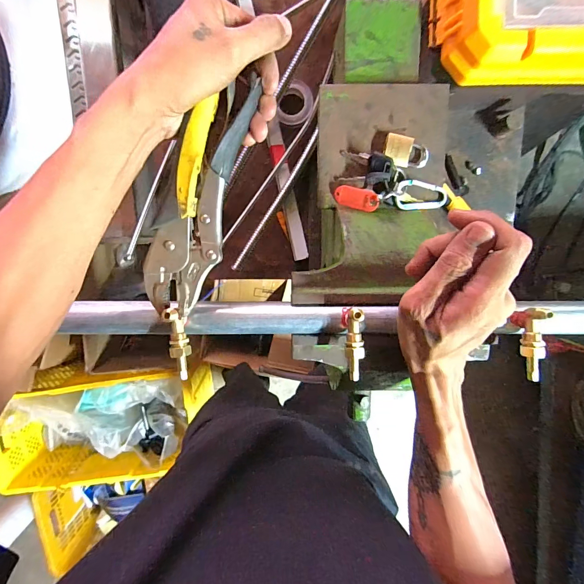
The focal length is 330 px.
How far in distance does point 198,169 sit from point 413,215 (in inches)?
8.58

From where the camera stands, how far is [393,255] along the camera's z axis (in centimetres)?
31.7

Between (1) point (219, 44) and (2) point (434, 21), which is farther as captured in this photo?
(2) point (434, 21)

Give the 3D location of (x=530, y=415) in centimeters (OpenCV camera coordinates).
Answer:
(92.4, 47.7, 129.1)

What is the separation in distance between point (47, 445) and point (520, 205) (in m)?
1.873

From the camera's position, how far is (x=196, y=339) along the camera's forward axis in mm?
1004

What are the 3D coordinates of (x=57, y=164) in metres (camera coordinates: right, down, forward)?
(-0.149, -0.081, 0.213)

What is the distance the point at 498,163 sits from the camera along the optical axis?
0.519m

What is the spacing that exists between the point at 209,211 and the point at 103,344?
3.017 ft

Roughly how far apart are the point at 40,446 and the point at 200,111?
1.357 m

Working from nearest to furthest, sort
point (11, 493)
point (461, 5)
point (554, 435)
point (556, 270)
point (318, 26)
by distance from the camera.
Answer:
1. point (461, 5)
2. point (318, 26)
3. point (11, 493)
4. point (554, 435)
5. point (556, 270)

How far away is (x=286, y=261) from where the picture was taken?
0.534 m

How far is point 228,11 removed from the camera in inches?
9.75

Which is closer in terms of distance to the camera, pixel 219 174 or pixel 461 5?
pixel 219 174

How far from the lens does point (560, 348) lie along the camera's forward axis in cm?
114.2

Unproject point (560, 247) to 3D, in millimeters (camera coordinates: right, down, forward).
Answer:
(1137, -190, 1413)

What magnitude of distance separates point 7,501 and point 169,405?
1.878 feet

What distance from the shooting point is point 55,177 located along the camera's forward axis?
21.2cm

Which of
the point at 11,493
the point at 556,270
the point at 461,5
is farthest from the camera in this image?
the point at 556,270

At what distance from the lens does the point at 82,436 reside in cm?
116.5

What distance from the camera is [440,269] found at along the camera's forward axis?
23.0 cm

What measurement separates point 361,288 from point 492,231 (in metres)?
0.129

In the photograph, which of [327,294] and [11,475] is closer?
[327,294]
